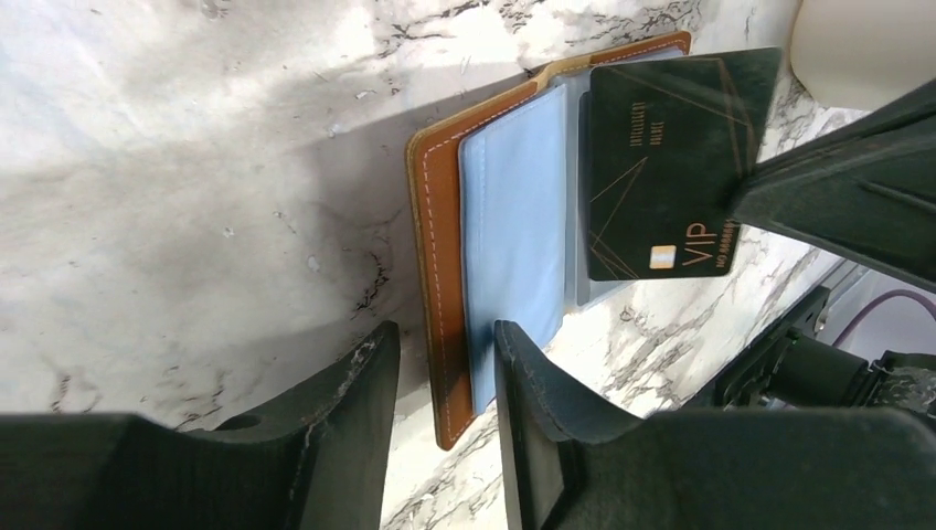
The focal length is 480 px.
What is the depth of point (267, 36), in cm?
10.6
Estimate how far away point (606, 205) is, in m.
0.17
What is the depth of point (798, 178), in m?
0.15
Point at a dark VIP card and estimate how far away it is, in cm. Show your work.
Location: (677, 109)
Endpoints: (582, 168), (756, 162)
Span in pixels = sqrt((756 - 582)**2 + (168 - 162)**2) = 174 px
Actual span ~ 5.6 cm
Depth = focal length * actual span / span in pixels = 480 * 5.6 / 174 = 15.4 cm
